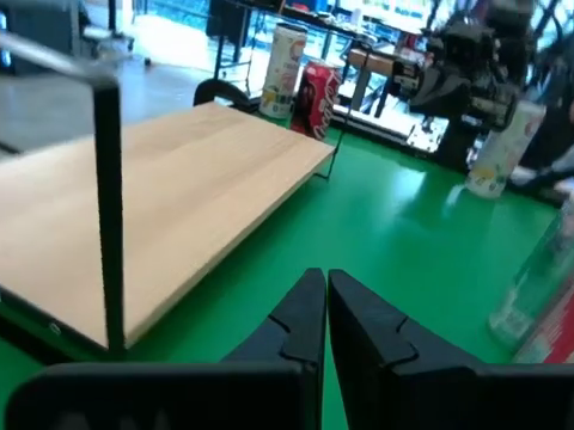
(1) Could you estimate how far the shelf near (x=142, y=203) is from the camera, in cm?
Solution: about 31.1 centimetres
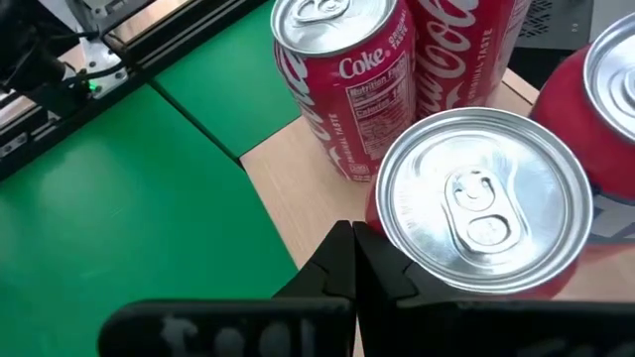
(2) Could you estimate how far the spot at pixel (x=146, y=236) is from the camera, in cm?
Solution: about 31.9 centimetres
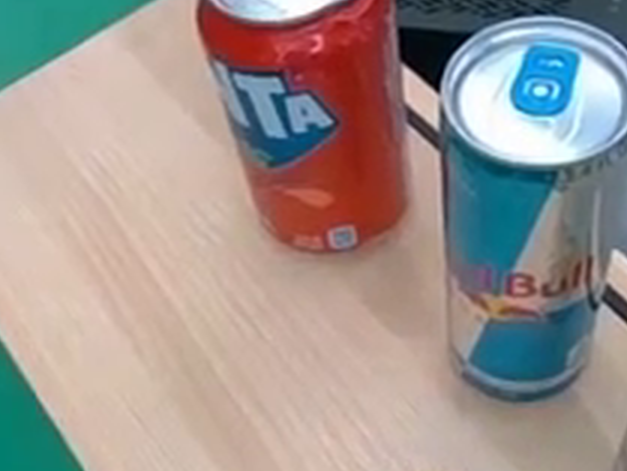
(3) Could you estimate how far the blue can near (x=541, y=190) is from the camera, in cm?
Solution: about 25.3 centimetres
